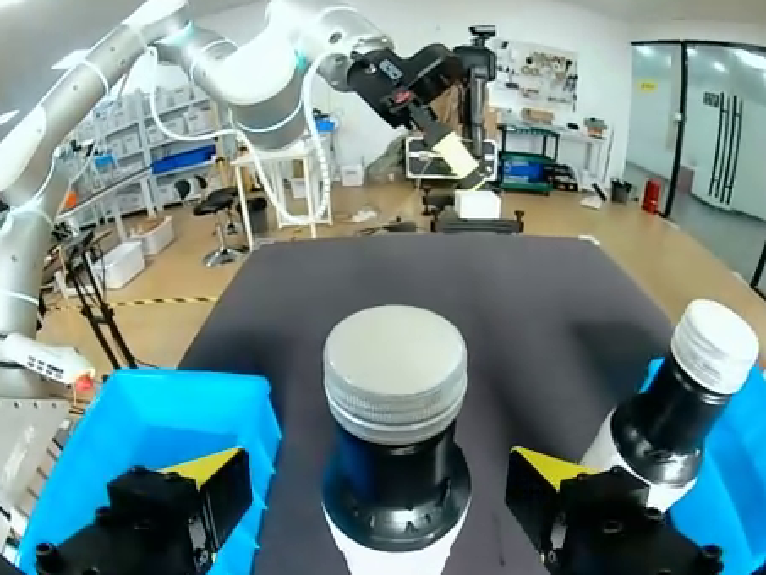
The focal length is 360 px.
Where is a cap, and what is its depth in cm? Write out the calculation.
Pixel: (393, 357)
Edge pixels: (325, 375), (465, 375)
Span in the image = 465 - 325 = 140 px
True span ≈ 3.6 cm
Depth = focal length × true span / span in the image = 360 × 3.6 / 140 = 9.3 cm
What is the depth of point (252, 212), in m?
2.509
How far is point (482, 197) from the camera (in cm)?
232.8
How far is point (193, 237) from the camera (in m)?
2.806
